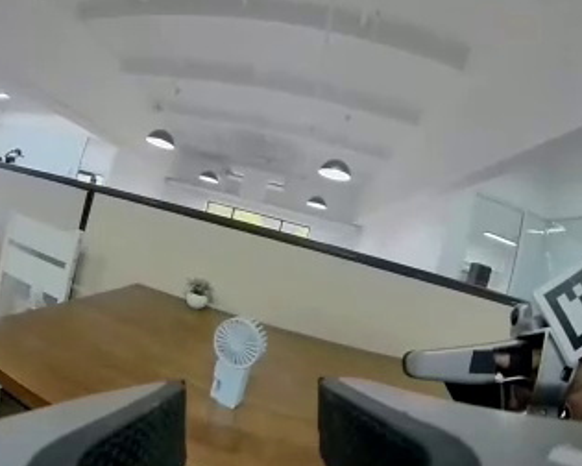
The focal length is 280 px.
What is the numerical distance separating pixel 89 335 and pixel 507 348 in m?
0.582

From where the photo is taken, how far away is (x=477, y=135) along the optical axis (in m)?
2.732

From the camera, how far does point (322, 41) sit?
3211 mm

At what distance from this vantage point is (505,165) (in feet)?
7.644

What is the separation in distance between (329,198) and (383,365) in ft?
19.579

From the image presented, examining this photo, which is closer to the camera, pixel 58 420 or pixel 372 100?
pixel 58 420

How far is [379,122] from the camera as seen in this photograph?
454.3 centimetres

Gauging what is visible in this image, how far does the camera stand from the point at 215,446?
0.265 m

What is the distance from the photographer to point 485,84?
8.688 feet

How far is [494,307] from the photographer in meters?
0.830

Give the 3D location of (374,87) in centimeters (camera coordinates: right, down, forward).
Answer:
(124.1, -212.3, 382.0)

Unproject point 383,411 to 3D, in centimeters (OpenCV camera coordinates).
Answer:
(3.1, 5.7, 8.0)

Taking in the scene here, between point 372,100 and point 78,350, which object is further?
point 372,100

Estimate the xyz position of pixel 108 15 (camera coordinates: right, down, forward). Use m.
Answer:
(-2.476, -3.125, 2.879)

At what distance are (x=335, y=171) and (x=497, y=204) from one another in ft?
8.042

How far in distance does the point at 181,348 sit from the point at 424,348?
0.733 metres

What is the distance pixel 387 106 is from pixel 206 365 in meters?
4.615

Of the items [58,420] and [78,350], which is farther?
[78,350]

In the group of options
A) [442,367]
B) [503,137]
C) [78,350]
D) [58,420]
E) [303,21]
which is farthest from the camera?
[303,21]

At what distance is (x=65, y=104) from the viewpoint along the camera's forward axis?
3307 mm

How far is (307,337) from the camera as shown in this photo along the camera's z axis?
78.9 cm

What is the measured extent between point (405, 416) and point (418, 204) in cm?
471.4

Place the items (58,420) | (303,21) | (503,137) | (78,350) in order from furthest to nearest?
1. (303,21)
2. (503,137)
3. (78,350)
4. (58,420)
